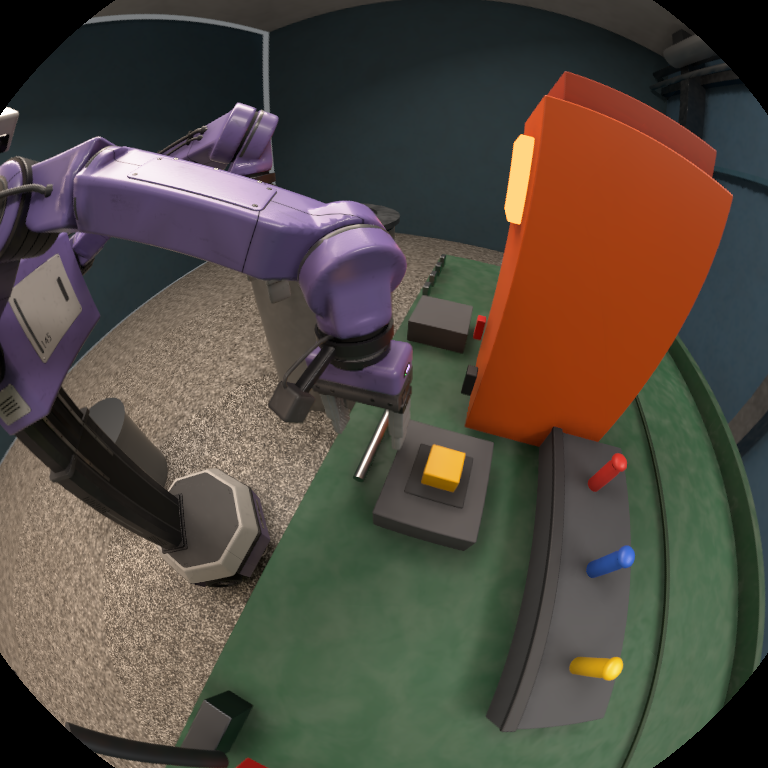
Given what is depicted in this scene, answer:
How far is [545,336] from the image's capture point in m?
0.278

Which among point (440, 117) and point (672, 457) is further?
point (440, 117)

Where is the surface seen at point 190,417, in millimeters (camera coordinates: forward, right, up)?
(1492, -1225, -212)

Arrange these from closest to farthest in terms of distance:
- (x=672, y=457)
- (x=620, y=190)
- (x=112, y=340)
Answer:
(x=620, y=190), (x=672, y=457), (x=112, y=340)

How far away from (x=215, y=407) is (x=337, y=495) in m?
1.567

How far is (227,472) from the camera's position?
1.261 m

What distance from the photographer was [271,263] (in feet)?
0.553

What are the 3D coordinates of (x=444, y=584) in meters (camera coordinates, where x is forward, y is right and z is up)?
(0.268, 0.071, -0.234)

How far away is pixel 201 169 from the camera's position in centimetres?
13.0

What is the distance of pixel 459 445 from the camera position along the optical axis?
0.349 meters

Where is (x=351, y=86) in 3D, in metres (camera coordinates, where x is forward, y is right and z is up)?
(2.446, -0.473, 4.326)

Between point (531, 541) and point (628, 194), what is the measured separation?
1.334 feet

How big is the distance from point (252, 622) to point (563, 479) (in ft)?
1.384

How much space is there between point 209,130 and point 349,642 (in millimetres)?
612

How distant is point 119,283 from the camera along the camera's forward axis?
7.374 ft

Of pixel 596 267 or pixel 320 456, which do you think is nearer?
pixel 596 267

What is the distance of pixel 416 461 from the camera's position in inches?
12.92

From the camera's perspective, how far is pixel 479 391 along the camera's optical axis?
1.210 ft

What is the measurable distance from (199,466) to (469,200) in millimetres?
4302

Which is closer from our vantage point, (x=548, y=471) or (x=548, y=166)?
(x=548, y=166)

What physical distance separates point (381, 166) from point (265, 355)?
11.303 feet

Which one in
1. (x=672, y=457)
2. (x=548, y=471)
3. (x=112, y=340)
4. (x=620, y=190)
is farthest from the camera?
(x=112, y=340)

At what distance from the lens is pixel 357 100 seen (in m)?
2.613
